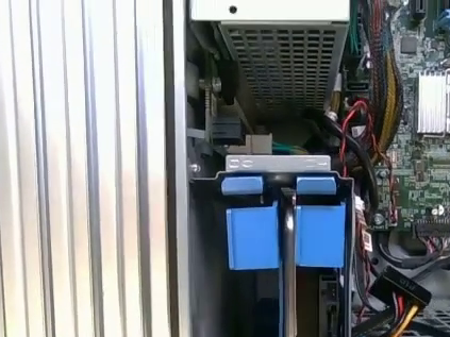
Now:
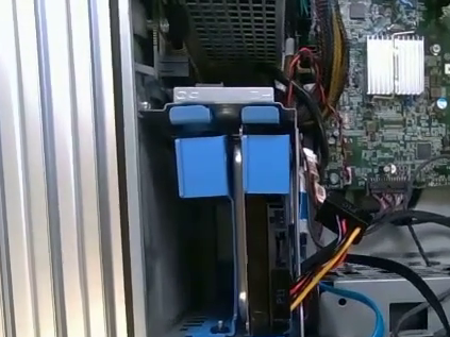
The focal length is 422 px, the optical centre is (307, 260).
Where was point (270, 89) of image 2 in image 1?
[327, 158]
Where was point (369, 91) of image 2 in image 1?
[419, 130]
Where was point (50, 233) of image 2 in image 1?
[91, 265]
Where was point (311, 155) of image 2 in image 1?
[359, 202]
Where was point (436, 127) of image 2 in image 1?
out of view
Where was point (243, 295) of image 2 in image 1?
out of view
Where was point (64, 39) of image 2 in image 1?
[110, 73]
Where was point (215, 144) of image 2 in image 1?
[267, 214]
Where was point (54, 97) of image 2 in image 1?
[99, 130]
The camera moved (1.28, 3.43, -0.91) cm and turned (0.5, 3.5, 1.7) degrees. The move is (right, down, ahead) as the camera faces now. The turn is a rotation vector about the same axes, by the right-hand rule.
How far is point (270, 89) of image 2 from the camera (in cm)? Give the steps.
In image 1: (327, 158)
Lens distortion: small
Without the rotation = (327, 158) rotated by (-0.5, -3.5, -1.7) degrees = (298, 162)
Shift in y = 162 - 89 = 73 px
Pixels from centre = 162 - 260 = -98 px
Depth = (focal length × move down - pixels from centre × move ahead) / shift = (422 × 3.43 - (-98) × (-0.91)) / 73 = (1447.46 - 89.18) / 73 = 1358.28 / 73 = 18.6 cm
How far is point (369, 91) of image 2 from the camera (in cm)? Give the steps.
In image 1: (419, 130)
Lens distortion: small
Without the rotation = (419, 130) rotated by (-0.5, -3.5, -1.7) degrees = (388, 133)
Shift in y = 133 - 91 = 42 px
Pixels from centre = 133 - 260 = -127 px
Depth = (focal length × move down - pixels from centre × move ahead) / shift = (422 × 3.43 - (-127) × (-0.91)) / 42 = (1447.46 - 115.57) / 42 = 1331.89 / 42 = 31.7 cm
